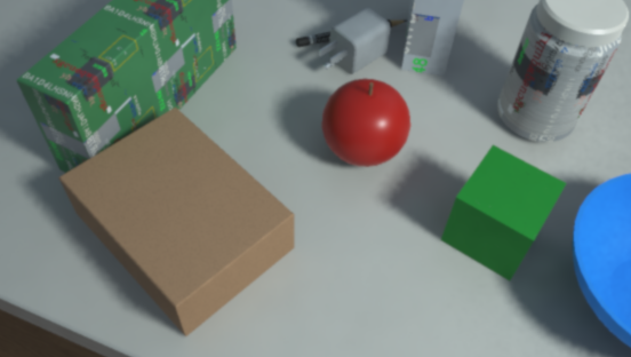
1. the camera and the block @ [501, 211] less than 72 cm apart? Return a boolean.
true
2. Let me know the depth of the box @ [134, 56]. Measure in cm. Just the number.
41.6
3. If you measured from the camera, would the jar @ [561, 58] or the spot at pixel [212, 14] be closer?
jar @ [561, 58]
